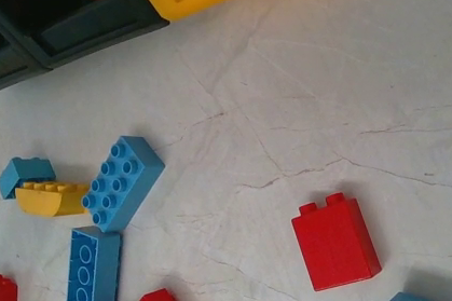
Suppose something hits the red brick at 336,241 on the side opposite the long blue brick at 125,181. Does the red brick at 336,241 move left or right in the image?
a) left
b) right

a) left

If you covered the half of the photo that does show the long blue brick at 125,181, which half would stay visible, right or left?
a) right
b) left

a) right

